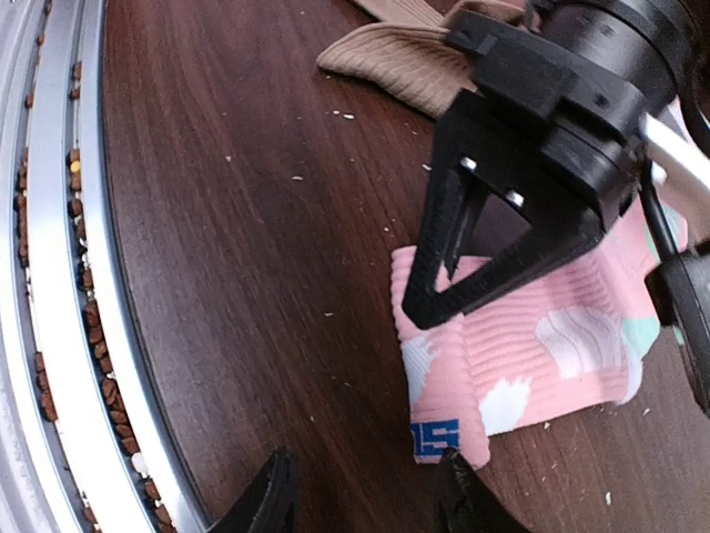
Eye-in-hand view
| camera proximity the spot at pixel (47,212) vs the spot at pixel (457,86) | The spot at pixel (47,212) |
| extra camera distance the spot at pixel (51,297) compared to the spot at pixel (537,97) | 3.6 cm |
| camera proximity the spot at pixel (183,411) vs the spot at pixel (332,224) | The spot at pixel (183,411) |
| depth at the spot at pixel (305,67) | 19.9 cm |
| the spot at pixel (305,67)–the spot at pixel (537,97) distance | 15.9 cm |
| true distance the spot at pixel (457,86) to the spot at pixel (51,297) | 25.3 cm |
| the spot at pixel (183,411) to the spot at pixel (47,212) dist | 10.7 cm |
